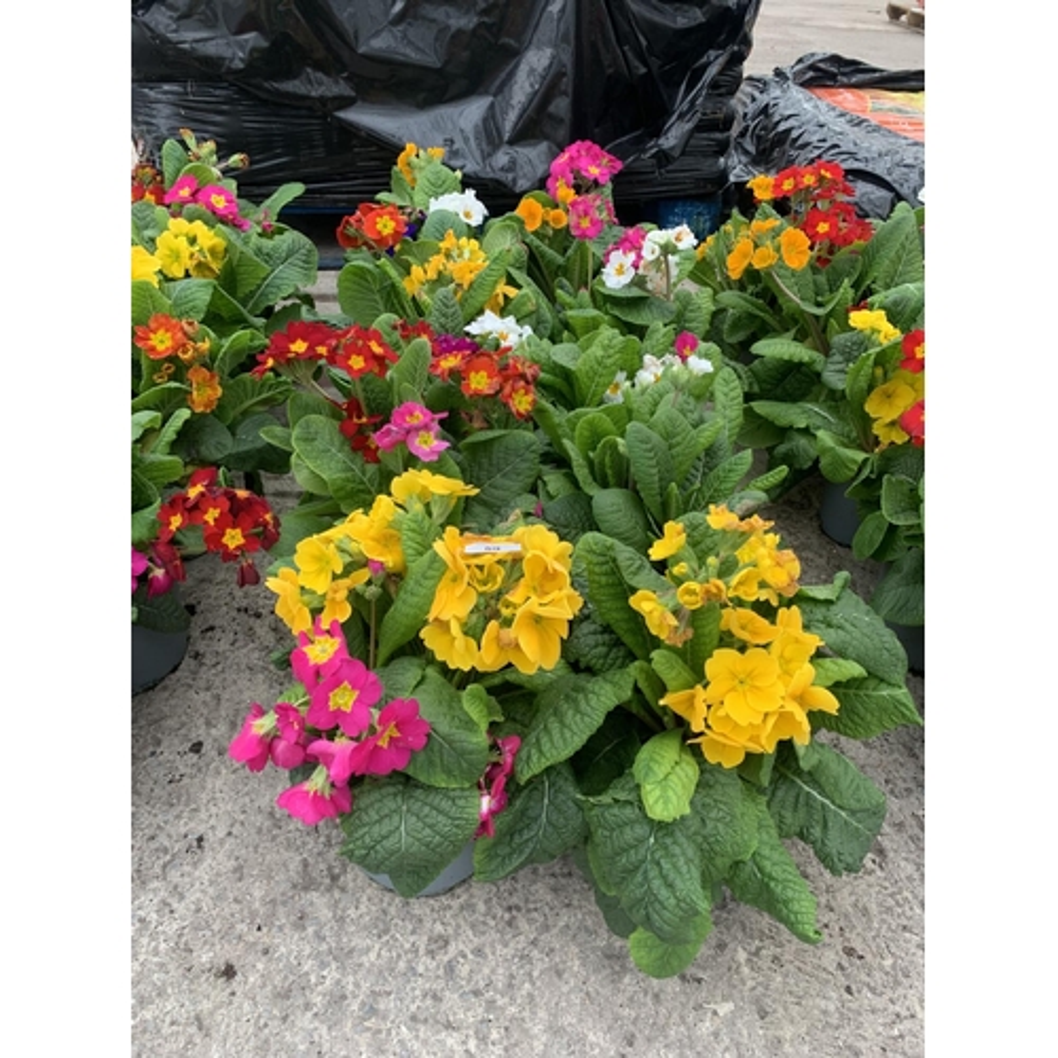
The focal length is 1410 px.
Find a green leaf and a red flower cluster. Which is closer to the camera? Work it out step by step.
Green leaf: at (650, 866), depth ≈ 86.9 cm
Red flower cluster: at (219, 523), depth ≈ 105.3 cm
Depths: 86.9 < 105.3
Closer to the camera: green leaf
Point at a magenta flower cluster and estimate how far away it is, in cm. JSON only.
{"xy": [331, 728], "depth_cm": 86.6}
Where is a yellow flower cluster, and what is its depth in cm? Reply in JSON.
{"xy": [756, 648], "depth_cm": 87.1}
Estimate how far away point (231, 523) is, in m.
1.06
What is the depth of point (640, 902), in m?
0.87
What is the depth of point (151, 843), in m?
1.04
